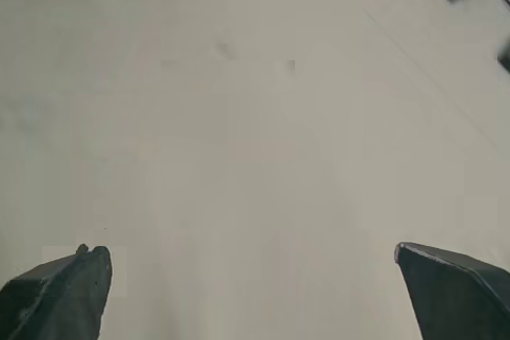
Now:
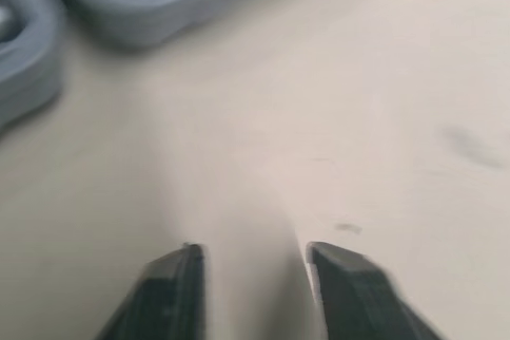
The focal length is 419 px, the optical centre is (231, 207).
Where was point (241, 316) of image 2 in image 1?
[168, 101]
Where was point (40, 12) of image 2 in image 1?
out of view
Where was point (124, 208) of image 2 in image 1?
[110, 50]
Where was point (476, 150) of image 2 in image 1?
[274, 76]
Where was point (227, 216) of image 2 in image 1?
[160, 67]
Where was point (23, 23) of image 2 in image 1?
out of view
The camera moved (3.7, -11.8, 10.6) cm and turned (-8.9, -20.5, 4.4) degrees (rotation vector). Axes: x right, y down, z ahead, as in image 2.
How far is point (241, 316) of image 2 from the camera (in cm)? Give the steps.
Same point in image 1: (168, 101)
Lens distortion: small
Without the rotation = (168, 101) rotated by (8.9, 20.5, -4.4) degrees = (309, 26)
Shift in y = 26 - 316 = -290 px
Pixels from centre = 26 - 207 = -181 px
Depth = (focal length · move down - pixels from centre · move ahead) / shift = (419 · (-11.8) - (-181) · 10.6) / (-290) = (-4944.2 - (-1918.6)) / (-290) = -3025.6 / (-290) = 10.4 cm
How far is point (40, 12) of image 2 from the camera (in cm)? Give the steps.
Same point in image 1: out of view, so can't triangulate
Depth by eye ≈ 11.1 cm
